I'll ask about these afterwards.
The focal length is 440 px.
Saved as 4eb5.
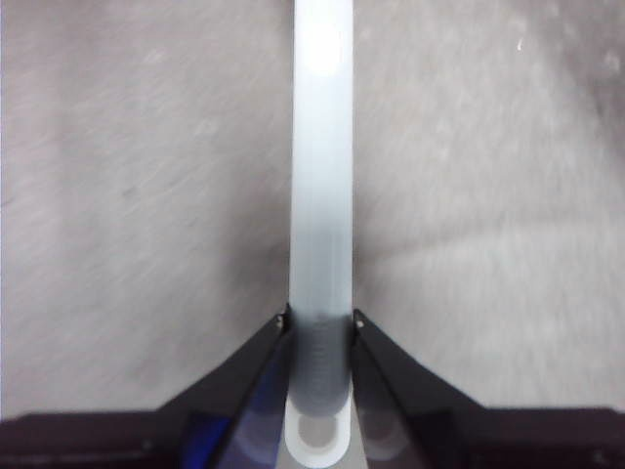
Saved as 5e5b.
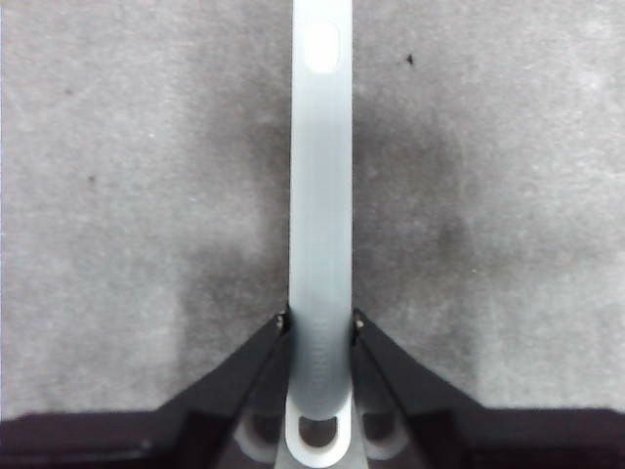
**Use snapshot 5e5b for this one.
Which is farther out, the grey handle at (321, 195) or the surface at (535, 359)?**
The surface at (535, 359) is farther.

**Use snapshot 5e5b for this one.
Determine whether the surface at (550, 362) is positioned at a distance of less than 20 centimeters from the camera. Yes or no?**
Yes.

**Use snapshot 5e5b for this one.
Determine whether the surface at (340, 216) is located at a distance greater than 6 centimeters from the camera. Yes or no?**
Yes.

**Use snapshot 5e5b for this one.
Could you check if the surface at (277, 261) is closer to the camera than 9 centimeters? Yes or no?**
No.

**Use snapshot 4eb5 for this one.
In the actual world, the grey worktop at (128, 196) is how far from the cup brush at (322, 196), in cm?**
Approximately 20.9 centimeters.

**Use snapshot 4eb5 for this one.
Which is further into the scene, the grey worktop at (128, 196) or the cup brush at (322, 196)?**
The grey worktop is further.

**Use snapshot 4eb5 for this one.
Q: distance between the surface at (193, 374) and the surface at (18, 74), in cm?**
Estimated: 25.4 centimeters.

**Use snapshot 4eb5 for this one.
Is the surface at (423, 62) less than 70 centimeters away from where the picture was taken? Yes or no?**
Yes.

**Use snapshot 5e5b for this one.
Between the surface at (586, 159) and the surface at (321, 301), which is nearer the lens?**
The surface at (321, 301) is closest.

